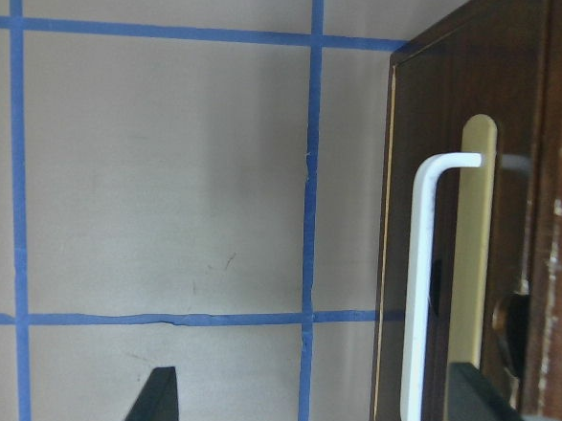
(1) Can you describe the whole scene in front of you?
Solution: A pale grey surface marked with blue lines in a grid pattern fills most of the view. On the right is a dark brown object with a long white handle and a beige strip beside it. Dark shapes that look like gripper fingertips show at the bottom edge.
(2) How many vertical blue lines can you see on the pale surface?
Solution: Two.
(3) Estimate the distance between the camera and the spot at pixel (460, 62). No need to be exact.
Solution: 27 centimetres.
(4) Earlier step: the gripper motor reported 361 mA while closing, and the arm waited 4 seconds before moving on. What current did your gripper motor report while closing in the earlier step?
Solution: 361 mA.
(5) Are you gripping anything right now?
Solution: No, nothing appears to be gripped.
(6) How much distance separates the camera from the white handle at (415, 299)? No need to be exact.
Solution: 27 centimetres.
